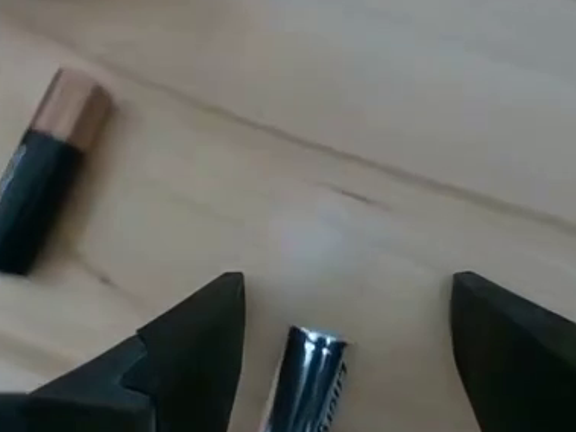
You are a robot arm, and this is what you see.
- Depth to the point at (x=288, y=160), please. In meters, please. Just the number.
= 0.11
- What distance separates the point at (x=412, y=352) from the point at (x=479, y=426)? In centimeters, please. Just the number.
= 2
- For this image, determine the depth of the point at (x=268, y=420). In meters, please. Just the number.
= 0.10
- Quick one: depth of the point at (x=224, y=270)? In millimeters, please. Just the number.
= 109
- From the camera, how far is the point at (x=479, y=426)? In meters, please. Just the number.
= 0.09
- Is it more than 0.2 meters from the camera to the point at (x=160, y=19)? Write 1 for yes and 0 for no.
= 0
